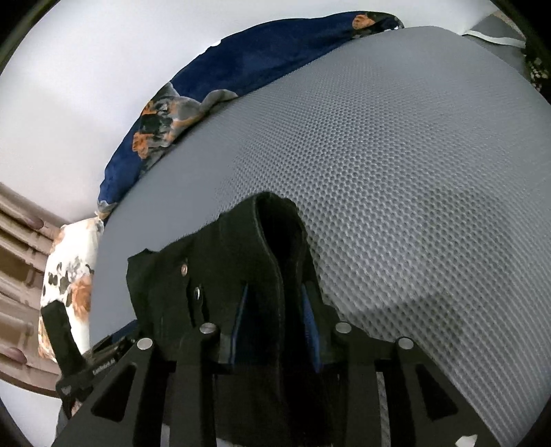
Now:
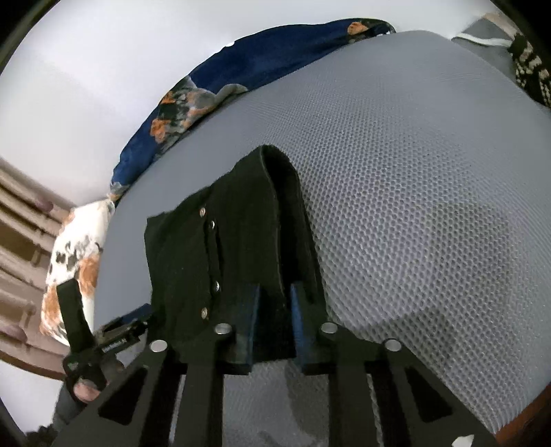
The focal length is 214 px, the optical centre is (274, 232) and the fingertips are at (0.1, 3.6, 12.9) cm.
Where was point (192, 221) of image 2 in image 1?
[174, 276]
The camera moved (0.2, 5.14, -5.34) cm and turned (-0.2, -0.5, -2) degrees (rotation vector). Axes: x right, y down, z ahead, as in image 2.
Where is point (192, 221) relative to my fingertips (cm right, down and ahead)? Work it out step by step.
Same point in image 1: (174, 276)
Lens distortion: too large to triangulate
Depth by eye ≈ 22.7 cm
Right of the camera ≈ -9.2 cm
Down from the camera ≈ -1.3 cm
Offset = (right, down, depth) − fingertips = (-9.2, -1.3, 22.7) − (0.1, 3.6, 12.9) = (-9.3, -4.9, 9.8) cm
Would closing now pinch that exact spot? no
